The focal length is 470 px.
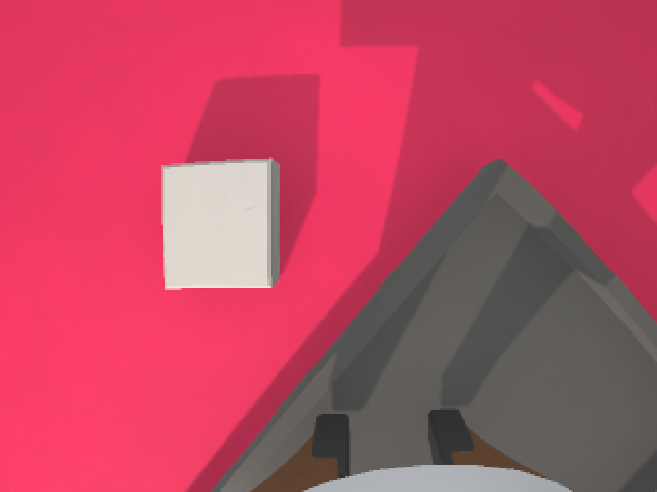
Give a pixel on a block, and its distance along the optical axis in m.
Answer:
(222, 224), 0.116 m

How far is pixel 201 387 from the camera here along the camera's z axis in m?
0.135

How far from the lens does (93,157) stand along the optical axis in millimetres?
133

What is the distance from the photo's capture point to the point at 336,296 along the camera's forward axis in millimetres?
131

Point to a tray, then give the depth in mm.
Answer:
[501,361], 126 mm

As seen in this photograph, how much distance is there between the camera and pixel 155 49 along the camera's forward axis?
13.0cm

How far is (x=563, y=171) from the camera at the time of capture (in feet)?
0.408

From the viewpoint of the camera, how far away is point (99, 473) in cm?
14.0

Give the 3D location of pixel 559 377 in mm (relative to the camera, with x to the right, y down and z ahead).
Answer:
(70, 38, 125)

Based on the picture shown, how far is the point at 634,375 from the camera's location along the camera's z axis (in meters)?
0.123

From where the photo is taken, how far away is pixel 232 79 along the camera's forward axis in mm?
129

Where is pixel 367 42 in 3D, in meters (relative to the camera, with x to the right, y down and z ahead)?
(0.010, -0.059, 0.126)

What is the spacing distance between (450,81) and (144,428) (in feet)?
0.470

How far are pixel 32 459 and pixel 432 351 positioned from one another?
0.156m
